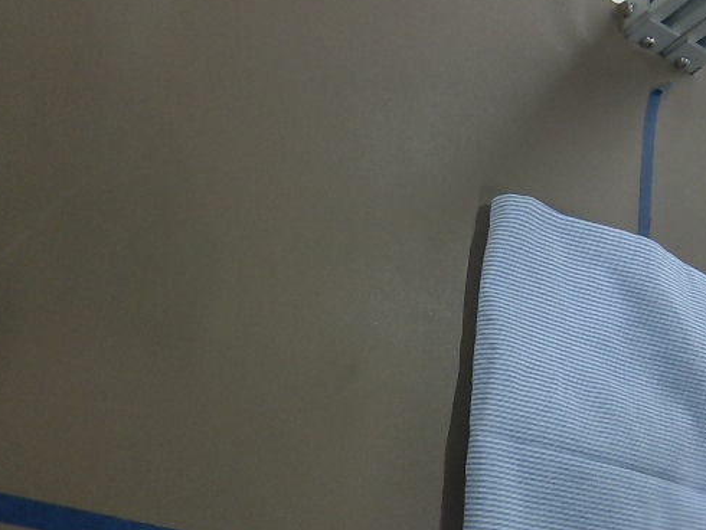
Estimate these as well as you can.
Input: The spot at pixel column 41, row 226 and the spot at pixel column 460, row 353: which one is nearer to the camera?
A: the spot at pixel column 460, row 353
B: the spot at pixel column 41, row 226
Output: B
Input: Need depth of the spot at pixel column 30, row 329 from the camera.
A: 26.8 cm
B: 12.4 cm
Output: A
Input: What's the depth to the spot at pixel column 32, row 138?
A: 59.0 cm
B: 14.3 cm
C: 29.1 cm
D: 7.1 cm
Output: C
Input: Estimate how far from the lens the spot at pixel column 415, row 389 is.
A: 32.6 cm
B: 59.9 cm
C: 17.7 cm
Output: A
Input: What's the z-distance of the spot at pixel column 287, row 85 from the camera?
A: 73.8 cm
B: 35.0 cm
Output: B
